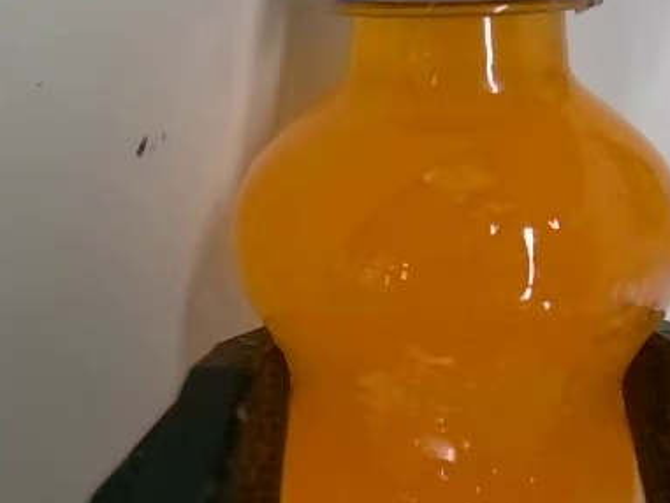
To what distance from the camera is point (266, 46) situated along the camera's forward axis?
0.346 ft

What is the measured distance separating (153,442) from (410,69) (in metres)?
0.049

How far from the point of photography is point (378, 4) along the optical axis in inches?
3.10

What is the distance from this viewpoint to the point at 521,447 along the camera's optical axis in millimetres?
85

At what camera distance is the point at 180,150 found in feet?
0.343

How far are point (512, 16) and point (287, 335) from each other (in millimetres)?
46

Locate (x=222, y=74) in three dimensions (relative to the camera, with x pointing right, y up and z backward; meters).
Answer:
(-0.016, 0.026, -0.104)

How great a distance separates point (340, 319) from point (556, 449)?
0.033m

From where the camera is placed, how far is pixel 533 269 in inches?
2.98

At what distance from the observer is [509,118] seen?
0.078m

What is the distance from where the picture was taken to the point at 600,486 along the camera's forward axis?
91 mm

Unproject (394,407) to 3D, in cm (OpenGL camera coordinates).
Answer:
(0.7, -1.9, -8.4)

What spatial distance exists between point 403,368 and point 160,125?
50mm

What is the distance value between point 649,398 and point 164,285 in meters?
0.073

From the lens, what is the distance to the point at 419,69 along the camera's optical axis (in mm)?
80

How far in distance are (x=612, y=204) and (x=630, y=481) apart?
42 mm

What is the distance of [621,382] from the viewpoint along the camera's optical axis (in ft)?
0.294

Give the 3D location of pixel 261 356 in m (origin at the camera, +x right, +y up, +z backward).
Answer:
(-0.009, -0.013, -0.087)
